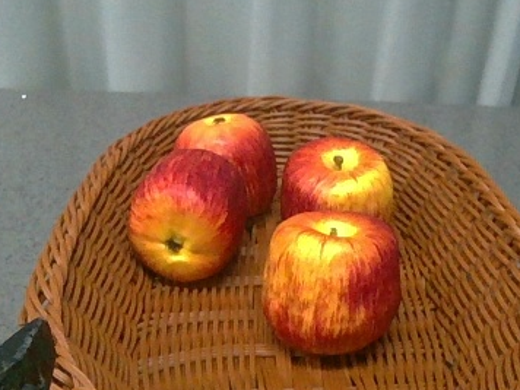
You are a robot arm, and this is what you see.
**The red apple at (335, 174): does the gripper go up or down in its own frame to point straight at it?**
down

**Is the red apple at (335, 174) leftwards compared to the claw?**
no

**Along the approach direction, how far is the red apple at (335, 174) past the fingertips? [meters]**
0.23 m

